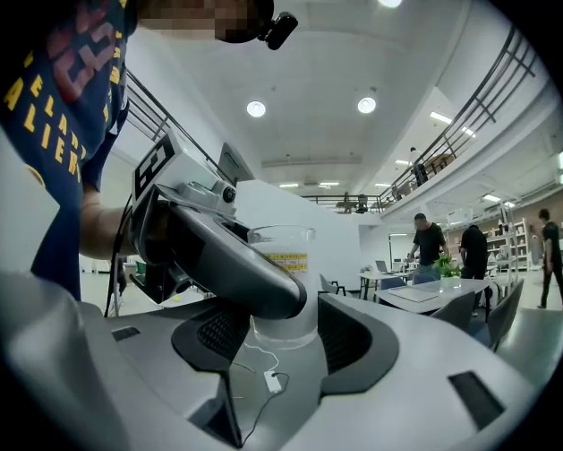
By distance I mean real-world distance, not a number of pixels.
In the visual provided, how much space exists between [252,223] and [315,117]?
15.947ft

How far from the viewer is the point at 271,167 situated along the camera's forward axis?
7.395 metres

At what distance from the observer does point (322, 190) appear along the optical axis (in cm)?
878.7

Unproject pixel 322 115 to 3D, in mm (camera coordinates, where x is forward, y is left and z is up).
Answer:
(4376, -1628, 4371)

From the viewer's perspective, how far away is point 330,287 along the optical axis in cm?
193.0

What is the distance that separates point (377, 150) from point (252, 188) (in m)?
5.614

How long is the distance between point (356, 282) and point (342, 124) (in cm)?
606.5

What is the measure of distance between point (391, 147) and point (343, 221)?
3694mm

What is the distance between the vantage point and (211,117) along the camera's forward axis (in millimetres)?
3133

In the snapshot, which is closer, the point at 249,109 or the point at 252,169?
the point at 249,109

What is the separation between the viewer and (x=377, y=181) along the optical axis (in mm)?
7202

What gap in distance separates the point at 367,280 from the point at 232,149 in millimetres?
5695

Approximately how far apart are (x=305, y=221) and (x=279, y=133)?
4321 millimetres

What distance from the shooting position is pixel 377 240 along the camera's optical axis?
6.096 metres

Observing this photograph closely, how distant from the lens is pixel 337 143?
5732 millimetres

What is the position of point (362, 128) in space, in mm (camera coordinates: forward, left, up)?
(4632, -3496, 4215)

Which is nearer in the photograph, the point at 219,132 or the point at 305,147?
the point at 219,132

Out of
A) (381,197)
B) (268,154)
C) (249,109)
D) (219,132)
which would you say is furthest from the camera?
(268,154)

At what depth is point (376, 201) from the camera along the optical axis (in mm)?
5590

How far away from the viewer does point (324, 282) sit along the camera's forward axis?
2041 mm

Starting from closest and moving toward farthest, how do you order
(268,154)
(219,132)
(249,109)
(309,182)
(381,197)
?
(249,109), (219,132), (381,197), (268,154), (309,182)

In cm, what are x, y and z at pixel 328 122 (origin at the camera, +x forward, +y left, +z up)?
(468.2, -193.5, 429.7)

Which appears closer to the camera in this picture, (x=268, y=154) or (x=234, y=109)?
(x=234, y=109)
